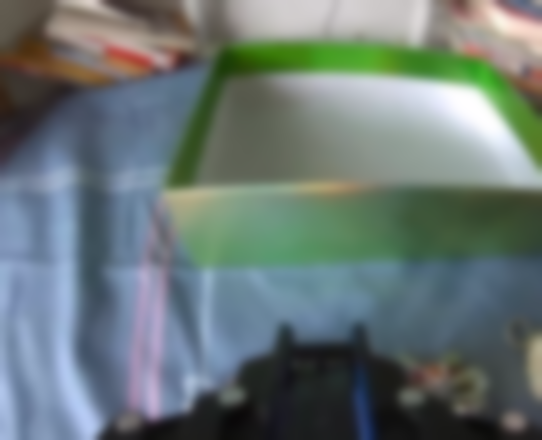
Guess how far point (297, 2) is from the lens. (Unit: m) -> around 0.473m
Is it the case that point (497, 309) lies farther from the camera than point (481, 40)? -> no
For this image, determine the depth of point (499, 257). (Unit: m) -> around 0.206m
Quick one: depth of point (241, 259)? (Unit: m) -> around 0.212m
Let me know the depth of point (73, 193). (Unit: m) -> around 0.277m
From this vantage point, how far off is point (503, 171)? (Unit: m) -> around 0.263m
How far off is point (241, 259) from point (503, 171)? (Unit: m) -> around 0.253m
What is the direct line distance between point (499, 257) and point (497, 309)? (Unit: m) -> around 0.045m
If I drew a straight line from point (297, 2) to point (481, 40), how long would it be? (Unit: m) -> around 0.307m
